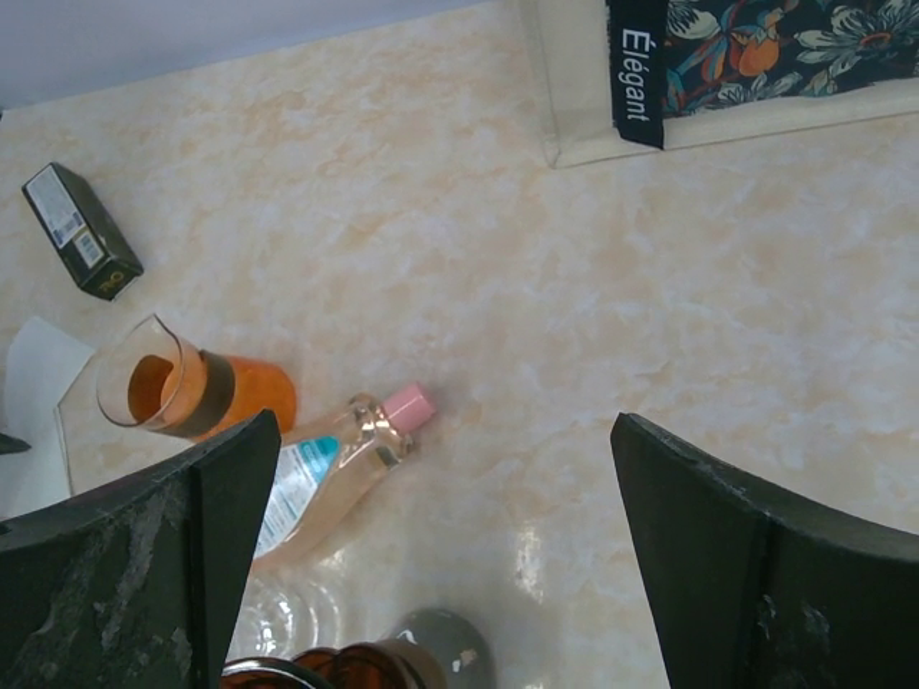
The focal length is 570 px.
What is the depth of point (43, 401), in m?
0.570
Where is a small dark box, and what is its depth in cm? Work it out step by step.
Pixel: (88, 240)
Edges: (56, 247), (109, 214)
Span in the image = sqrt((109 - 56)^2 + (247 - 214)^2) = 62 px
Physical span: about 6.4 cm
Distance from the camera = focal length * physical span / span in the image = 570 * 6.4 / 62 = 58.8 cm
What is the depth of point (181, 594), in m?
0.095
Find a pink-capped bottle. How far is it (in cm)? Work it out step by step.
Pixel: (336, 455)
Edges: (292, 429), (360, 498)
Span in the image = sqrt((360 - 292)^2 + (498 - 429)^2) = 97 px
Physical span: about 7.3 cm
Distance from the camera = focal length * physical span / span in the image = 570 * 7.3 / 97 = 42.9 cm
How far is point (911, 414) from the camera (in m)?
0.356
